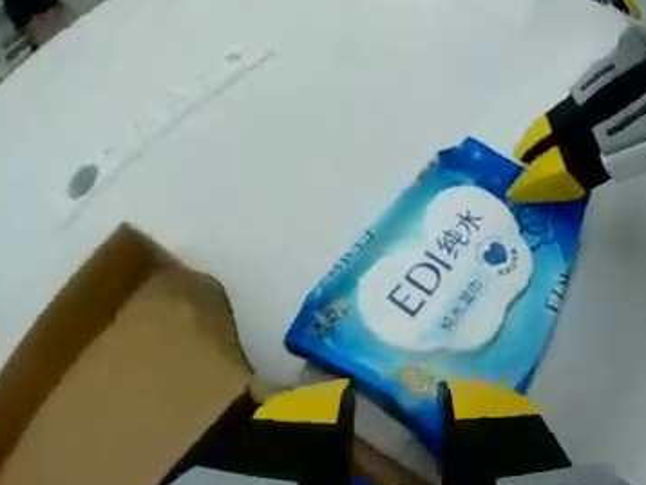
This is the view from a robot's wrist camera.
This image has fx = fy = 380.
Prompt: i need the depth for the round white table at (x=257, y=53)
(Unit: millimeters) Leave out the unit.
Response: 389

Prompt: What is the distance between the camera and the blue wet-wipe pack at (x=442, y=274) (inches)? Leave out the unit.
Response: 7.6

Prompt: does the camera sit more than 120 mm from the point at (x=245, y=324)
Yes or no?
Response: Yes

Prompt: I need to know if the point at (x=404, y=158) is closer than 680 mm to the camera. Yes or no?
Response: Yes

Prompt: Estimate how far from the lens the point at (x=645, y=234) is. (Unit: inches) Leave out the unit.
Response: 8.5

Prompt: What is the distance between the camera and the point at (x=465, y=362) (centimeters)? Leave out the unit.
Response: 17.1

